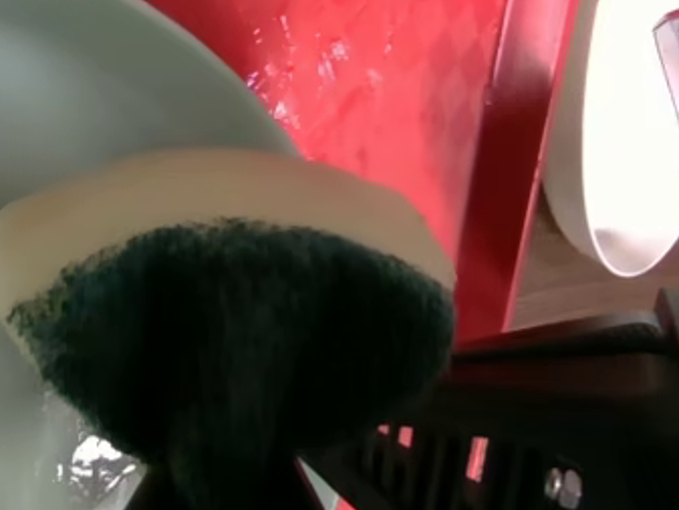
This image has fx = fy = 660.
Give the depth of the spot at pixel column 464, row 379 relative to the camera.
A: 26 centimetres B: 13 centimetres C: 18 centimetres D: 9 centimetres
B: 13 centimetres
What's the range from the camera to the sponge at column 228, row 307?
A: 7 centimetres B: 14 centimetres C: 30 centimetres
A: 7 centimetres
What's the camera depth reading for the spot at pixel column 522, row 303?
A: 255 centimetres B: 57 centimetres C: 120 centimetres D: 27 centimetres
D: 27 centimetres
Tell me how far into the scene the spot at pixel column 256, row 321 sits, measured from the camera.
A: 14 centimetres B: 29 centimetres C: 7 centimetres D: 3 centimetres
C: 7 centimetres
is the spot at pixel column 218, row 472 more distant from the lens than the spot at pixel column 424, row 434
A: Yes B: No
B: No
If I drew a straight line from the sponge at column 228, row 307 to the spot at pixel column 424, row 434, how long would it be?
A: 14 centimetres B: 8 centimetres C: 5 centimetres
B: 8 centimetres
Guess how far the spot at pixel column 162, row 478 is from the lens.
A: 11 centimetres B: 17 centimetres C: 25 centimetres D: 7 centimetres
D: 7 centimetres
